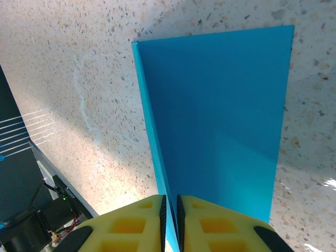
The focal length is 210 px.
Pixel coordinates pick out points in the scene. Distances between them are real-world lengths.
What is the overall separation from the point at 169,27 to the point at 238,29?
1.59 inches

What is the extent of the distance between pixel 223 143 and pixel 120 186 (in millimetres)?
180

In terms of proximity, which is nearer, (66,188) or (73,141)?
(73,141)

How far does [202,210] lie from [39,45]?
301mm

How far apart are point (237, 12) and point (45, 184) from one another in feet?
1.885

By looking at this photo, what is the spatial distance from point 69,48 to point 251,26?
0.189 metres

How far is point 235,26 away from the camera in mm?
88

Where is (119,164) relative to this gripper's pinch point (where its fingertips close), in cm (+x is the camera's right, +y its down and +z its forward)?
(-5.5, 0.5, 13.4)

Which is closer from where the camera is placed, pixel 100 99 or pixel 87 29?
pixel 87 29

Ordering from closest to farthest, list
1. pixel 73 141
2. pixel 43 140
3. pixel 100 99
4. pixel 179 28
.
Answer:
1. pixel 179 28
2. pixel 100 99
3. pixel 73 141
4. pixel 43 140

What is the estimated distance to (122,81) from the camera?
0.163m

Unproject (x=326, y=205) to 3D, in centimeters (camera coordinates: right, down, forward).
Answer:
(6.9, 3.4, 8.9)

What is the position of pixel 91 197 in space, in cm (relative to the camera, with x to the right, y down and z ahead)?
(-13.9, 12.5, 36.9)

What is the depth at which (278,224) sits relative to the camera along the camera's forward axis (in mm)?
111

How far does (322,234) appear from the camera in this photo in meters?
0.095

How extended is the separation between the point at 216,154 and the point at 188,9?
0.076 m

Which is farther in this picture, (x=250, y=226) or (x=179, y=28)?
(x=179, y=28)

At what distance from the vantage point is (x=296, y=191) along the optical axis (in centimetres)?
9.7

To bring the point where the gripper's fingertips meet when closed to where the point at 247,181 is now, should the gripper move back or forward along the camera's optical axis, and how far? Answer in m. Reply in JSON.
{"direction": "forward", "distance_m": 0.018}

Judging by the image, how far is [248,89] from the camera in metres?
0.090

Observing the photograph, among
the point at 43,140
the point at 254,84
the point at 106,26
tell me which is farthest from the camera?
the point at 43,140

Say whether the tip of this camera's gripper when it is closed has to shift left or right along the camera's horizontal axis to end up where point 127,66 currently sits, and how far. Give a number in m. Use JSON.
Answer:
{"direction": "left", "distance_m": 0.032}

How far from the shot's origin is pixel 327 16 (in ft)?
0.219

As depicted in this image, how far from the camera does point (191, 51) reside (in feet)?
0.327

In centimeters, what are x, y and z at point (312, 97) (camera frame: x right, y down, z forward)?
(5.5, -1.2, 7.8)

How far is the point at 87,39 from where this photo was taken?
7.00 inches

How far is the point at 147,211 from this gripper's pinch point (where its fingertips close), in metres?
0.023
